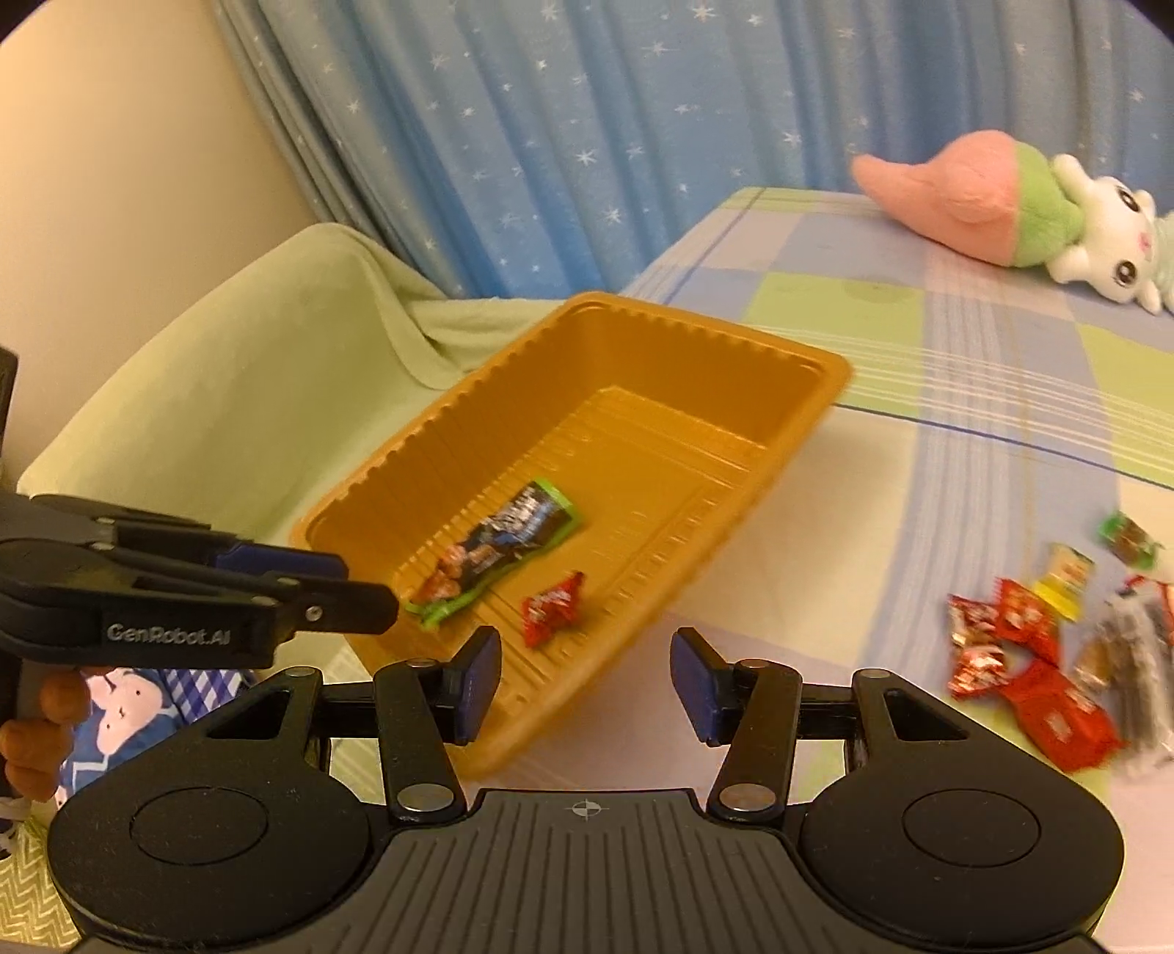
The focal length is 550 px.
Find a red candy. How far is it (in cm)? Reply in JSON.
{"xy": [551, 607], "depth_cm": 27.1}
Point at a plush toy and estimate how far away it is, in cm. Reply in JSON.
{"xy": [1012, 213], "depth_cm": 30.4}
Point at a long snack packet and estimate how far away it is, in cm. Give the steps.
Location: (499, 554)
Endpoints: (417, 614), (564, 497)
Size in the image = sqrt((564 - 417)^2 + (614 - 497)^2) = 188 px
Physical size ≈ 10.8 cm
Depth = focal length * physical size / size in the image = 550 * 10.8 / 188 = 31.6 cm
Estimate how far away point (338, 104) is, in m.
0.825
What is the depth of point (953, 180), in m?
0.331
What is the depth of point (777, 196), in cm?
59.6
